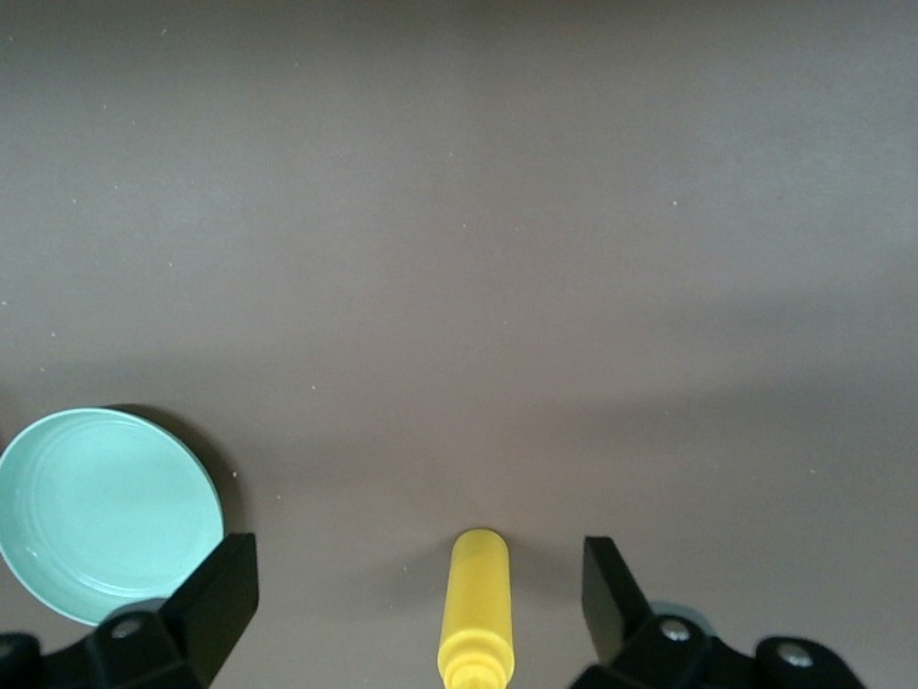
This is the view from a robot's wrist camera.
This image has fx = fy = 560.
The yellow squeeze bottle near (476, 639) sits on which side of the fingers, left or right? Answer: Right
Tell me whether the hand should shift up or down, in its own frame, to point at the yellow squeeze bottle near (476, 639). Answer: Down
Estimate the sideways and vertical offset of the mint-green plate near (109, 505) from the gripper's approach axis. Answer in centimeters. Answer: Left 29.5 cm, then down 11.6 cm
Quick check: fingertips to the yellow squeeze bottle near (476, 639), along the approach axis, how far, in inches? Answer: About 6.3 in
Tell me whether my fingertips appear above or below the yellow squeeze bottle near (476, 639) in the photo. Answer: Above
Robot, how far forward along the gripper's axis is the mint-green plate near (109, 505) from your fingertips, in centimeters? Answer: About 30.9 cm
